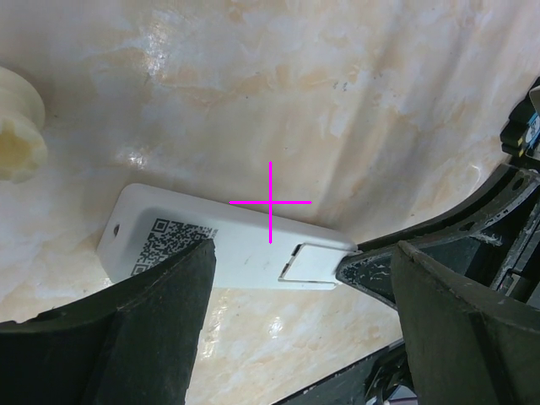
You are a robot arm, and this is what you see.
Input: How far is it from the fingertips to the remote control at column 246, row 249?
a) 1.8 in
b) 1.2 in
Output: b
